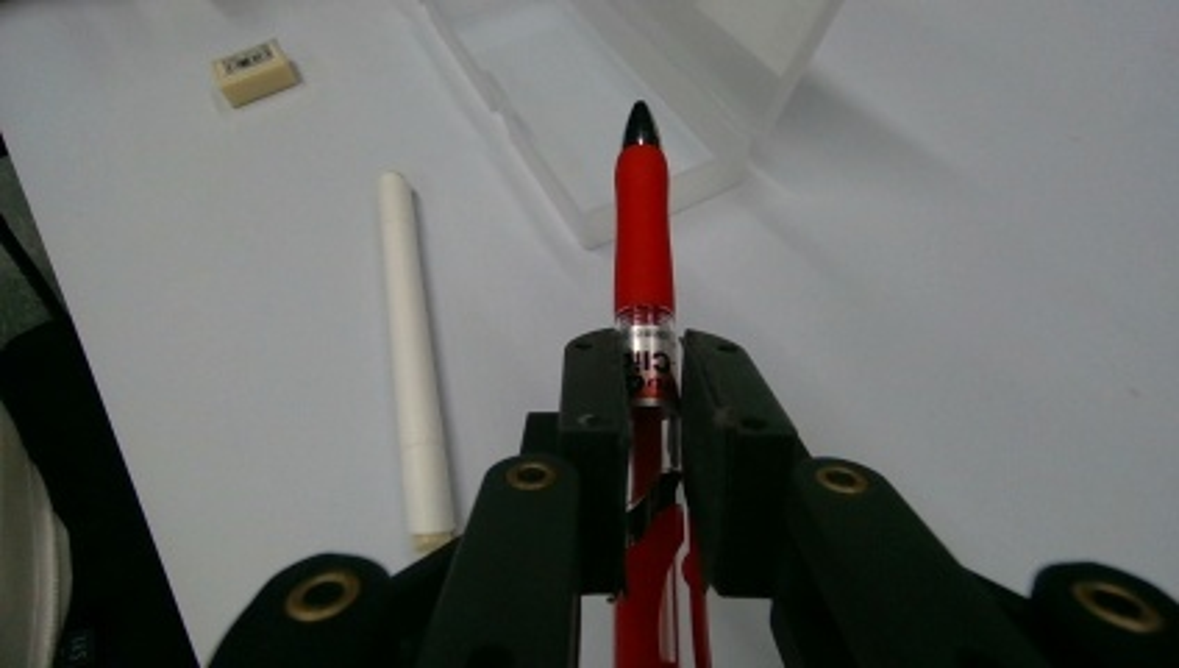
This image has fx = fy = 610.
i need the depth for the eraser
Answer in metres.
Answer:
about 0.280 meters
i need the depth for the red pen
Answer in metres.
Answer:
about 0.082 meters
i need the depth for the white stick
Answer in metres.
Answer:
about 0.190 meters
Confirm or deny: the eraser is wider than 0.01 meters.
Answer:
yep
How long does the eraser measure from end to end? Answer in metres.
Answer:
about 0.032 meters
